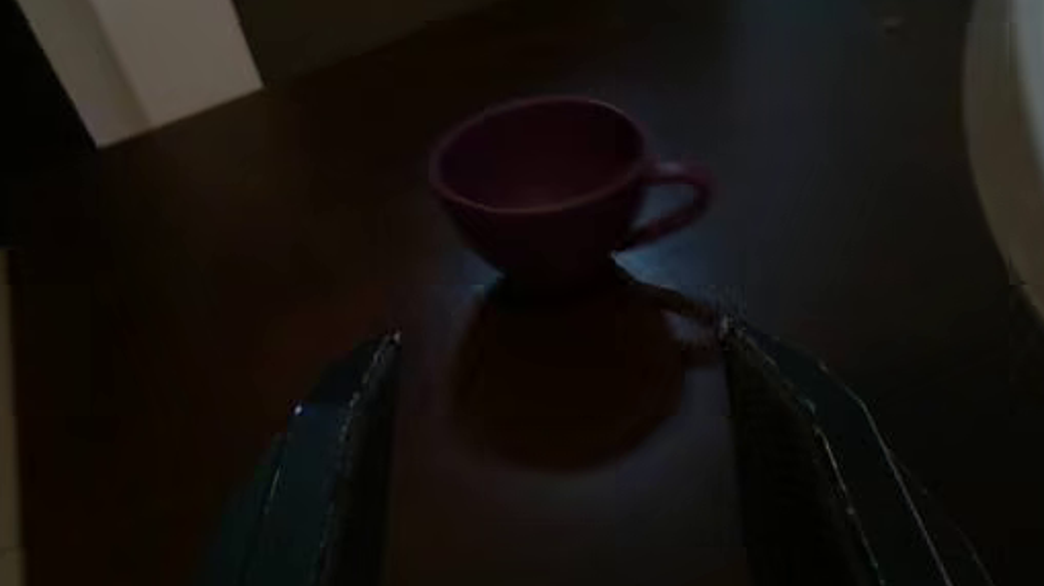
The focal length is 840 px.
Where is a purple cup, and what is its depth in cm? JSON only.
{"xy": [540, 181], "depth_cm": 38.6}
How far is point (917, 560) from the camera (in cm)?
6.8
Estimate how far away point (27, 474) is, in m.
0.331
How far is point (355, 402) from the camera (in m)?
0.087
